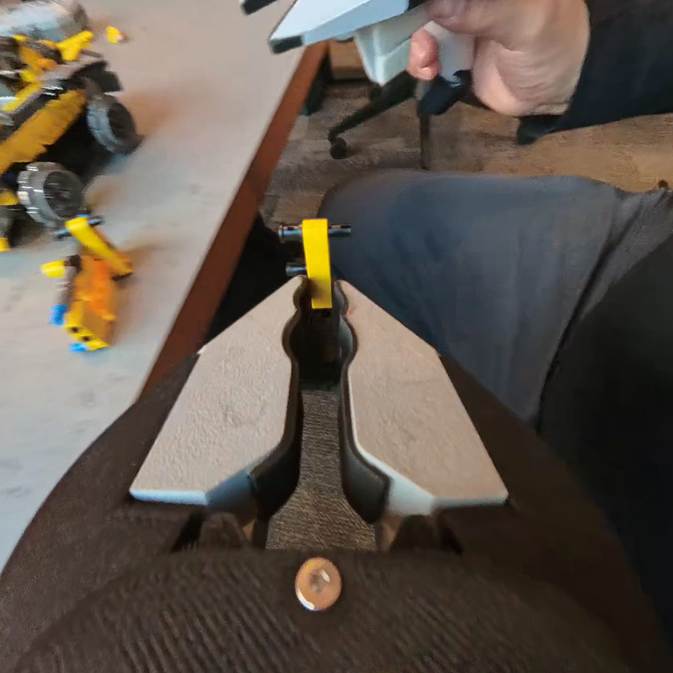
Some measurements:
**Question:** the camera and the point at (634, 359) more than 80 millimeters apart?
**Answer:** yes

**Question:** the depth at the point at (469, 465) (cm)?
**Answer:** I'd say 7.1 centimeters.

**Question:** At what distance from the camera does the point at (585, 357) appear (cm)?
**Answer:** The depth is 20.9 centimeters.

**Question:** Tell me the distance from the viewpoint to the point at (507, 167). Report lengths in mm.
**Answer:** About 1217 millimeters from the camera.

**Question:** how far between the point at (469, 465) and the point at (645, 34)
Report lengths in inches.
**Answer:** Best guess: 12.0 inches.

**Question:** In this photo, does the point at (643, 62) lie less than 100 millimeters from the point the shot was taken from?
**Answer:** no

